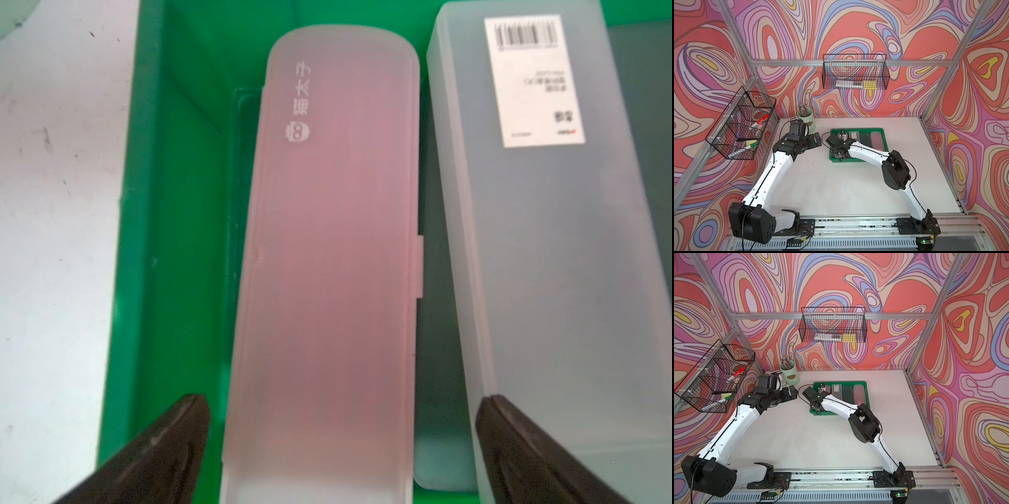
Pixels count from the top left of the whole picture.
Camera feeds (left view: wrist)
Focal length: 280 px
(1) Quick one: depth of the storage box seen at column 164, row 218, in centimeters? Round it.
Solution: about 12 centimeters
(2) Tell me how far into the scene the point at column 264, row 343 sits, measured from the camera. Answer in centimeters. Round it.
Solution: about 12 centimeters
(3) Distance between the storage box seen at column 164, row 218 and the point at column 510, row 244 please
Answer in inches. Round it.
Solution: about 6 inches
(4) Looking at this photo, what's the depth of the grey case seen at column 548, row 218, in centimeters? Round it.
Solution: about 11 centimeters
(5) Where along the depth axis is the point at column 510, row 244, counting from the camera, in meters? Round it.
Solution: about 0.11 meters
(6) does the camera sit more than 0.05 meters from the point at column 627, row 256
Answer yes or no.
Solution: yes
